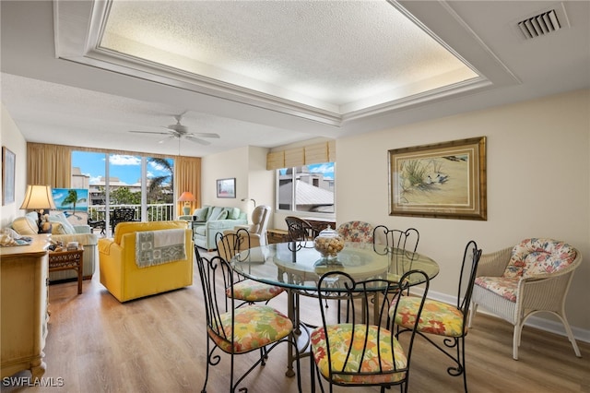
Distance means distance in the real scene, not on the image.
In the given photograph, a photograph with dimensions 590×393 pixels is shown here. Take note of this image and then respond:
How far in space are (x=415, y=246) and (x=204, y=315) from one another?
8.54 ft

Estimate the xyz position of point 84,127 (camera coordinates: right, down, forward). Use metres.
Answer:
(-3.63, -1.18, 5.05)

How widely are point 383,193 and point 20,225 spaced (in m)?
4.54

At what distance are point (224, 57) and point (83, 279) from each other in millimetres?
3787

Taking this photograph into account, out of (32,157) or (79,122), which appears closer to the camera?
(79,122)

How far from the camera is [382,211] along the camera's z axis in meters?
4.02

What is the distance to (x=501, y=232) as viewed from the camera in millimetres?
3008

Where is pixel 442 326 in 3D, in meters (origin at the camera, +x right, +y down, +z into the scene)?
(0.91, 0.79, 1.80)

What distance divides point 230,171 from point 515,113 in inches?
228

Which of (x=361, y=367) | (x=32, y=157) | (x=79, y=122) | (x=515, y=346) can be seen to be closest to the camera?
(x=361, y=367)

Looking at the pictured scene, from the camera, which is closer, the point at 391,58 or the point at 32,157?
the point at 391,58

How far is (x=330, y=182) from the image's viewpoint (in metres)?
5.70

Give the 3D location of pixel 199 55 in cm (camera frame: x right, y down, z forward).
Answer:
(-82, -120, 251)

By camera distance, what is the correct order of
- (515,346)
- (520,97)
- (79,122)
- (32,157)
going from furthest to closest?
(32,157), (79,122), (520,97), (515,346)

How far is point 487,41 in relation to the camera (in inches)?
70.7

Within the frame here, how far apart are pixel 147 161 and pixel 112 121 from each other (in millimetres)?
3583

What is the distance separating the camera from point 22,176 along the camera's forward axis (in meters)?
5.54

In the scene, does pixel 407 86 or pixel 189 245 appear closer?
pixel 407 86

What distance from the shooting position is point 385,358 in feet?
4.68

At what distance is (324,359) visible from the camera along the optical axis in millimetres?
1457

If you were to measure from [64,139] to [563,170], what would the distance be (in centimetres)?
801

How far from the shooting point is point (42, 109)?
12.9ft

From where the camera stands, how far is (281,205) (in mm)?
6812
